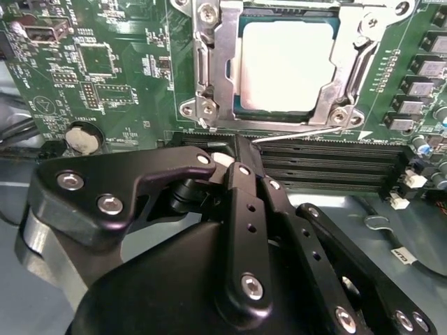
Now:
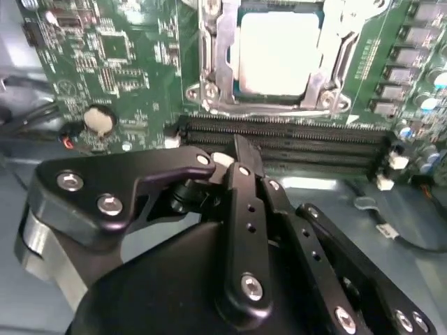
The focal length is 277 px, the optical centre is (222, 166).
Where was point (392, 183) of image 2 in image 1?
[407, 202]
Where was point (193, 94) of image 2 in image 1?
[188, 110]
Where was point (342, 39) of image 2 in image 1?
[359, 49]
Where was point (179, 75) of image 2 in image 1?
[171, 89]
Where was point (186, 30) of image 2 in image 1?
[179, 40]
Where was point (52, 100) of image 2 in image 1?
[29, 116]
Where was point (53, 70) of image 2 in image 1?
[27, 85]
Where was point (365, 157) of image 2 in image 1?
[378, 174]
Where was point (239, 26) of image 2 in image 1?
[240, 37]
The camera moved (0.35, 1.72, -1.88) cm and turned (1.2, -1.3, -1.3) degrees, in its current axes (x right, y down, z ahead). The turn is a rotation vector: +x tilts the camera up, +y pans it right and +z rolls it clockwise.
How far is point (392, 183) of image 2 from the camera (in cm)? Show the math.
Same point in image 1: (407, 202)
Lens distortion: small
Corrected for the turn = (407, 202) rotated by (-1.2, 1.3, 1.3) degrees = (416, 213)
Parallax in y = 213 - 183 = 30 px
Pixels from centre = 213 - 166 = 47 px
Depth = (focal length * move down - pixels from centre * move ahead) / parallax = (277 * 1.72 - 47 * (-1.88)) / 30 = (476.44 - (-88.36)) / 30 = 564.8 / 30 = 18.8 cm
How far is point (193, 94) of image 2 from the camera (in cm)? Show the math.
Same point in image 1: (188, 110)
Lens distortion: small
Corrected for the turn = (188, 110) rotated by (-1.2, 1.3, 1.3) degrees = (196, 115)
Parallax in y = 115 - 94 = 21 px
Pixels from centre = 115 - 166 = -51 px
Depth = (focal length * move down - pixels from centre * move ahead) / parallax = (277 * 1.72 - (-51) * (-1.88)) / 21 = (476.44 - 95.88) / 21 = 380.56 / 21 = 18.1 cm
